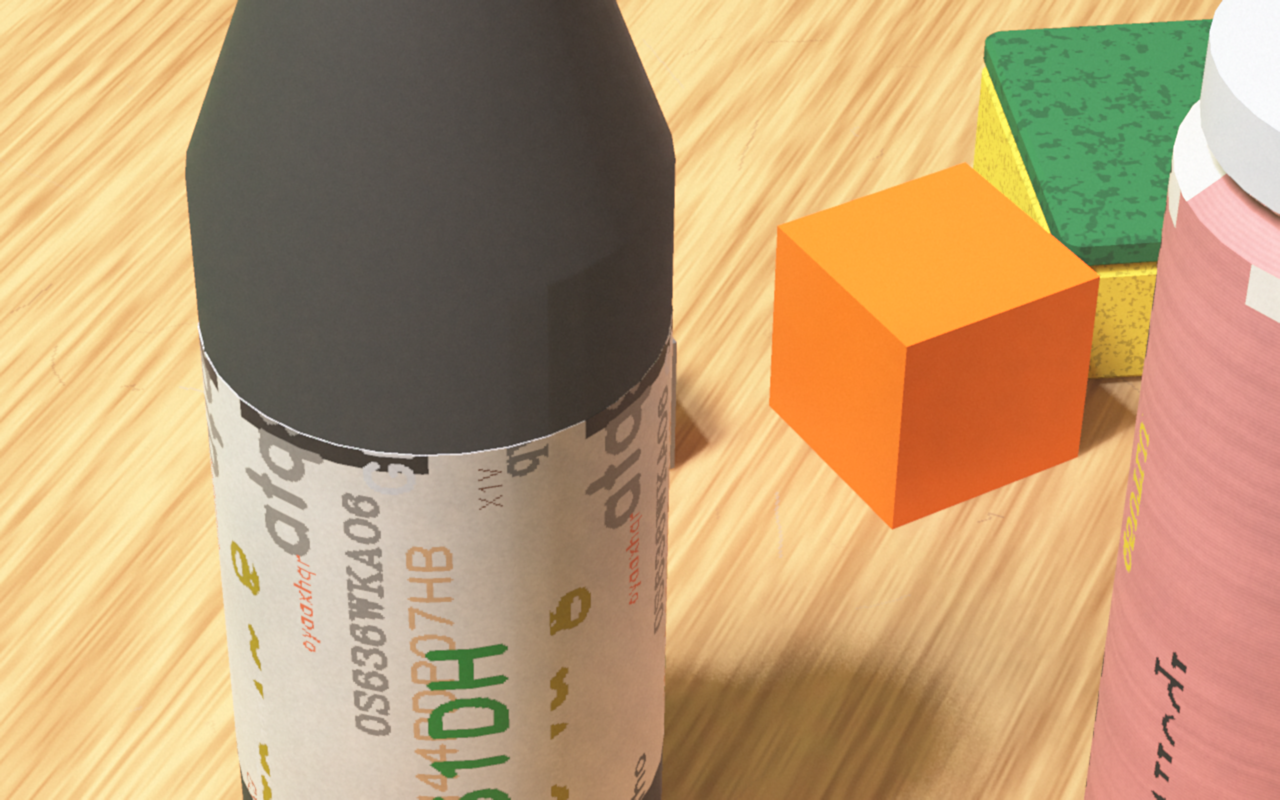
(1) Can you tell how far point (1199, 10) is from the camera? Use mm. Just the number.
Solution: 684
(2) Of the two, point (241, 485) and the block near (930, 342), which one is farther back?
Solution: block near (930, 342)
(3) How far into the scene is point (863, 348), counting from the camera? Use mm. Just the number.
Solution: 538
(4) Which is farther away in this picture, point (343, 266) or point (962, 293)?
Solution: point (962, 293)
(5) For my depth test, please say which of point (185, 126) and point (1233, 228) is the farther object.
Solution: point (185, 126)
